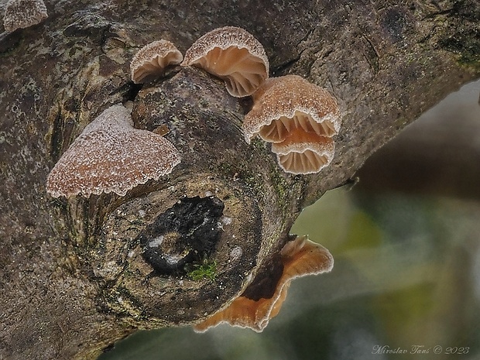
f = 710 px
**What is the maximum extent of the mushroom cap at column 268, row 309? [millimetres] A rough figure will do.**
18

**Not the length, the width: how wide is the cut branch stub at column 193, row 211? [millimetres] A rough figure will do.**
15

**how long is the cut branch stub at column 193, row 211
[millimetres] A rough figure will do.**
23

**What's the distance to the mushroom cap at column 268, row 309 from the camera position? [millimetres] A rough figure will do.**
80

**What's the distance from my viewpoint to the cut branch stub at column 193, row 211? [millimetres] A rough figure will do.**
67

